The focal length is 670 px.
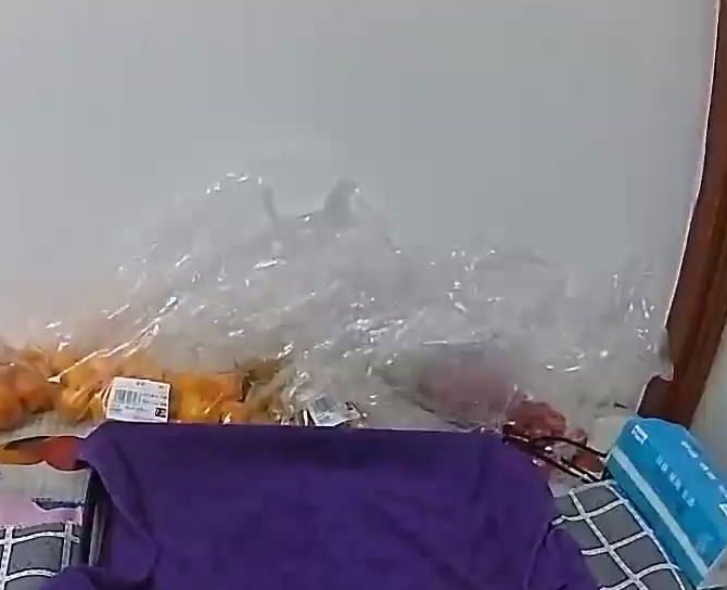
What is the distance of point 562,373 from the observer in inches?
26.18

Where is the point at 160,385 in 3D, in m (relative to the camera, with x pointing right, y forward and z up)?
(-0.165, 0.525, -0.073)

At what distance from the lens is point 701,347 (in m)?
0.773

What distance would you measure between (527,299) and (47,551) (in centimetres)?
39.4

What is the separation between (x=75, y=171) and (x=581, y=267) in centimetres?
53.3

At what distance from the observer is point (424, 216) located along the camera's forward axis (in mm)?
664

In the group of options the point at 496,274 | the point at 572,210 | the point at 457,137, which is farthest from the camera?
the point at 572,210

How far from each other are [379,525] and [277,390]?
0.495 feet

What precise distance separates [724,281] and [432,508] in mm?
509

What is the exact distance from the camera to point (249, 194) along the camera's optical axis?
0.509 m

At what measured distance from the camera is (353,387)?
552 mm

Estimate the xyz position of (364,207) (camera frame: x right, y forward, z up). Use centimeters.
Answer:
(0.3, 64.0, 8.3)

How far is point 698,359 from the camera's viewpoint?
779 mm

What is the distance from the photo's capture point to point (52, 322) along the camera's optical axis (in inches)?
22.88

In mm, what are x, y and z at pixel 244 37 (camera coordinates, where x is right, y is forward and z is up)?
(-89, 559, 232)

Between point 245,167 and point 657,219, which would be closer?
point 245,167

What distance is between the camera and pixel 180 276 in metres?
0.540

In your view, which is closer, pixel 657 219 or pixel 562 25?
pixel 562 25

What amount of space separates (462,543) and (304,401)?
17.5cm

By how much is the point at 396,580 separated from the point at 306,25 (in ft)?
1.516

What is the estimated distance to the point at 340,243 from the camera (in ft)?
1.974

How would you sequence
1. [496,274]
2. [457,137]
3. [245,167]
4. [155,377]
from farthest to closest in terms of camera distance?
[457,137], [245,167], [155,377], [496,274]

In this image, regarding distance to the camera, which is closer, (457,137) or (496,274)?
(496,274)
